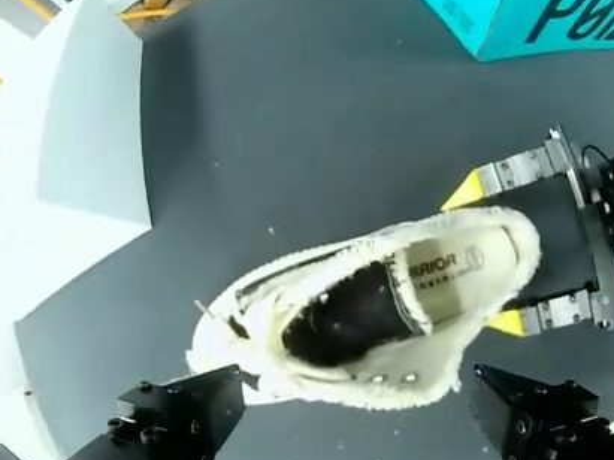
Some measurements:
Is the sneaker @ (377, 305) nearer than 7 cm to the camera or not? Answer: no
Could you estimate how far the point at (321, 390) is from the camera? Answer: 14.8 cm
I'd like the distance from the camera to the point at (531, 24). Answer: 18.6 cm
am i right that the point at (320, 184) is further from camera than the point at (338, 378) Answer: yes
